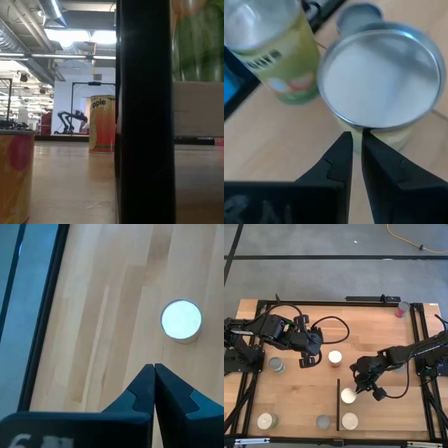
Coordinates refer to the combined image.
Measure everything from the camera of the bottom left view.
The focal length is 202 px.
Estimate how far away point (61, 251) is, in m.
0.537
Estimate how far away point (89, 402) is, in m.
0.467
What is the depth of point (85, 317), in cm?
49.7
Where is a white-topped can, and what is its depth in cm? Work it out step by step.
Position in the image: (182, 320)
Edge pixels: (160, 321), (201, 321)
Apparent size = 201 - 160 = 41 px
Physical size: about 6.6 cm
Distance = focal length * physical size / apparent size = 202 * 6.6 / 41 = 32.5 cm
